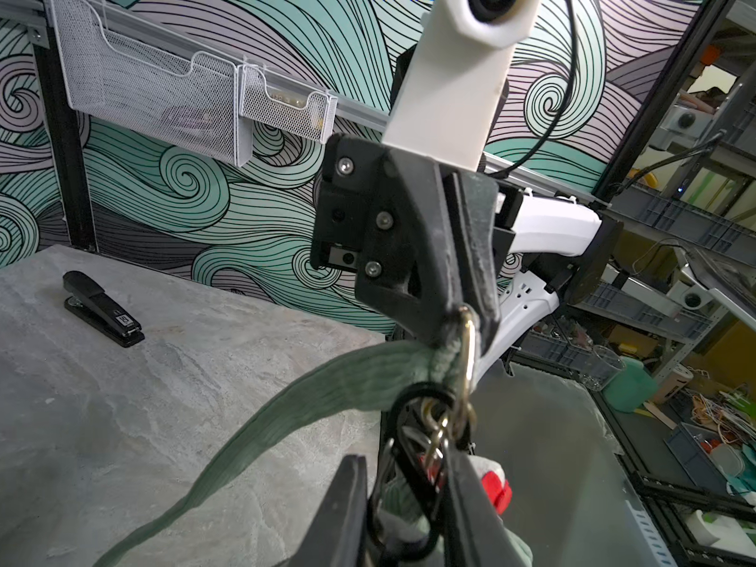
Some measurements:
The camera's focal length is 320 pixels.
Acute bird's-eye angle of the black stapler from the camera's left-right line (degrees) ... 27
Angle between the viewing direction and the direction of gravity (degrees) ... 61
